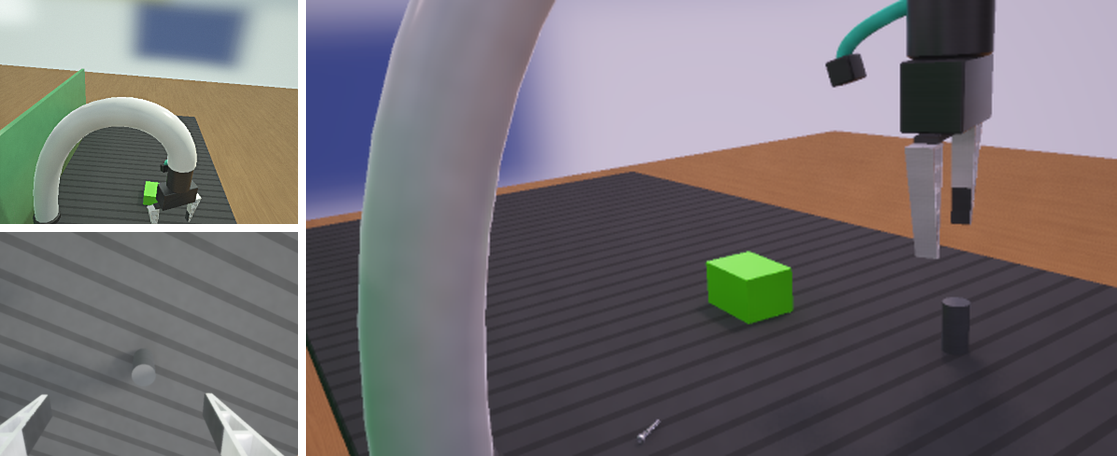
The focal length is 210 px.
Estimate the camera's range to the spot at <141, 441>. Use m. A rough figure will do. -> Roughly 0.30 meters.
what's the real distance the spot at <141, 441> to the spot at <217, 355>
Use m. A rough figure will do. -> Roughly 0.15 meters.
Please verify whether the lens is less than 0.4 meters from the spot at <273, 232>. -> Yes.
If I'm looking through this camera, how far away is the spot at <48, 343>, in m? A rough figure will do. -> Roughly 0.25 meters.
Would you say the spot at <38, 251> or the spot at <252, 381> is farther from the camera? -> The spot at <252, 381>.
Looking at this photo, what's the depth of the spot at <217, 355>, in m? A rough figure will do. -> Roughly 0.26 meters.
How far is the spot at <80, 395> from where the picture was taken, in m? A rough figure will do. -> Roughly 0.27 meters.
